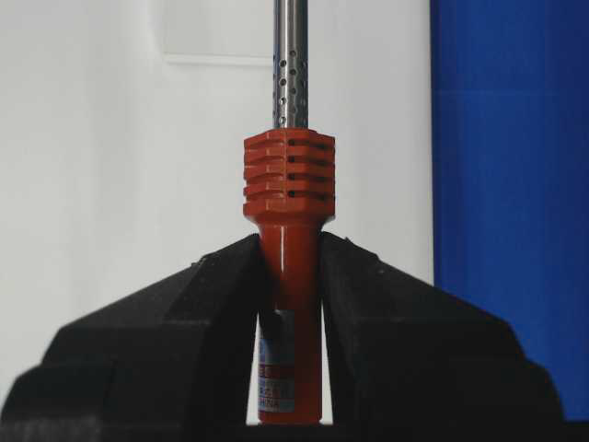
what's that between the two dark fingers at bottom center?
A red tool handle, likely a soldering iron
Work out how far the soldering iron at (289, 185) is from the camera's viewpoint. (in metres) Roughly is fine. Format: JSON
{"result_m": 0.15}
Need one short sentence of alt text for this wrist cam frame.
A black gripper holds a red-handled tool with a metal barrel over a white surface with blue to the right.
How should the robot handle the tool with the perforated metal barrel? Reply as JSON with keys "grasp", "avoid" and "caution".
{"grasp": "the plastic handle", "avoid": "the metal barrel", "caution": "treat the metal end as hot unless known to be unplugged and cool"}
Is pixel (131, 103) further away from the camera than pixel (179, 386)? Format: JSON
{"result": true}
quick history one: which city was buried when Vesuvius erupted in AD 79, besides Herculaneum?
Pompeii
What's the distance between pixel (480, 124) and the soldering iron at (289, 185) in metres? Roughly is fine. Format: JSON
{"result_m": 0.21}
